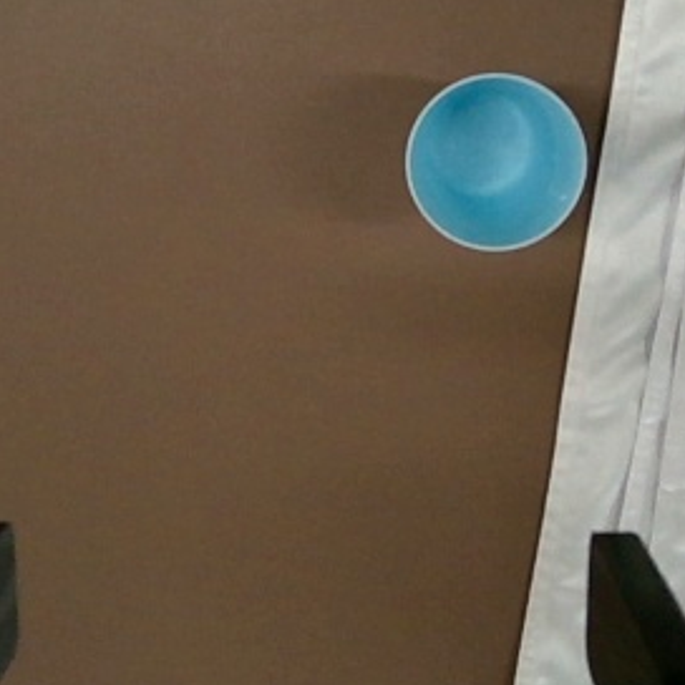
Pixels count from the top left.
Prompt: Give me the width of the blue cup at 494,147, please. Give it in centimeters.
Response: I'd put it at 9cm.

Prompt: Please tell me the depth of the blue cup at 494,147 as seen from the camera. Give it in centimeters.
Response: Estimated at 50cm.

